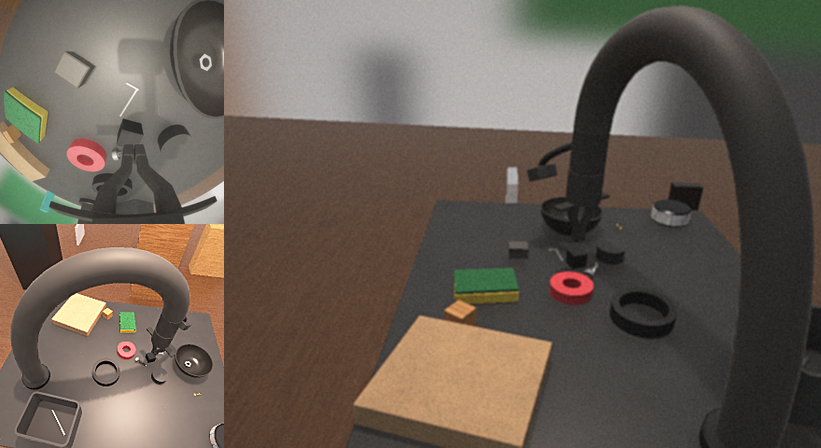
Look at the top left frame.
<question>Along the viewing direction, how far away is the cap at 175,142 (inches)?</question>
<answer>5.4 inches</answer>
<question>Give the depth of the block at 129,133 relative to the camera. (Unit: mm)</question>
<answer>134 millimeters</answer>
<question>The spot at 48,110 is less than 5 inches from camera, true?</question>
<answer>no</answer>
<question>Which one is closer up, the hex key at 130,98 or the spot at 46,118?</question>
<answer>the hex key at 130,98</answer>
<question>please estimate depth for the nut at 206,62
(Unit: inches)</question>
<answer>3.8 inches</answer>
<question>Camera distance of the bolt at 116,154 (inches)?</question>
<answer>6.8 inches</answer>
